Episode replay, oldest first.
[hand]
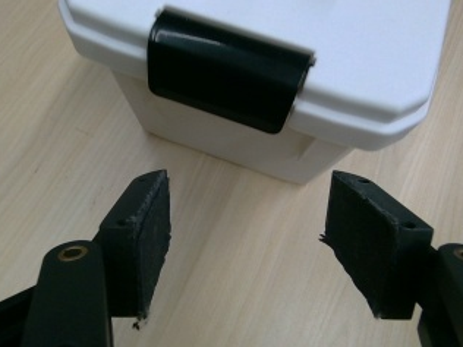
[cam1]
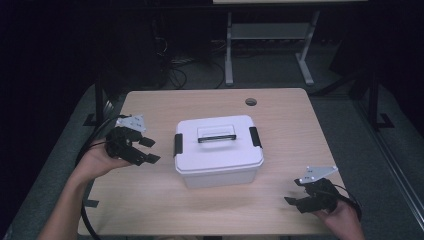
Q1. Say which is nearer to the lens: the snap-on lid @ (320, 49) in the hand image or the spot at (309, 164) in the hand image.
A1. The snap-on lid @ (320, 49) in the hand image is closer.

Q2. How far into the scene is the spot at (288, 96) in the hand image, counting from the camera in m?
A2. I'd estimate 0.131 m.

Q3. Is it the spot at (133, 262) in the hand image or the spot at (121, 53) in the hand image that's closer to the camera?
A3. That's the spot at (133, 262) in the hand image.

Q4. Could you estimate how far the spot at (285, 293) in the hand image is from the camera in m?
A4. 0.243 m or so.

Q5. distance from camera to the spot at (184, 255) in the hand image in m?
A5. Somewhere near 0.247 m.

